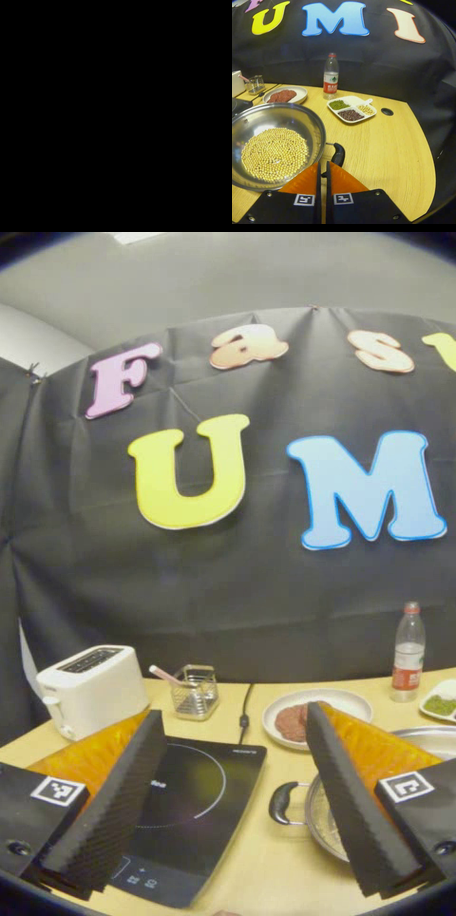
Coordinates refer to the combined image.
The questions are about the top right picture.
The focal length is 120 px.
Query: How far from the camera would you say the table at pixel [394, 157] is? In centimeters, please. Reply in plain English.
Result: Measured from the camera, the table at pixel [394, 157] is 25.5 centimeters away.
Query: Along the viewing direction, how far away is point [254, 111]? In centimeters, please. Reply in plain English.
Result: The camera sees point [254, 111] at a depth of 25.2 centimeters.
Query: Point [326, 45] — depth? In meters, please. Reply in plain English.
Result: Measured from the camera, point [326, 45] is 0.477 meters away.
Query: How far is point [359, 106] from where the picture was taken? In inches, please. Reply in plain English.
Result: In camera coordinates, point [359, 106] has a depth of 16.9 inches.
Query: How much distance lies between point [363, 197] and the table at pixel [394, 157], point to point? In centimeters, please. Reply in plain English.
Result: distance from point [363, 197] to the table at pixel [394, 157] is roughly 23.3 centimeters
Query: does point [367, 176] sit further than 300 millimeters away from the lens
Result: No.
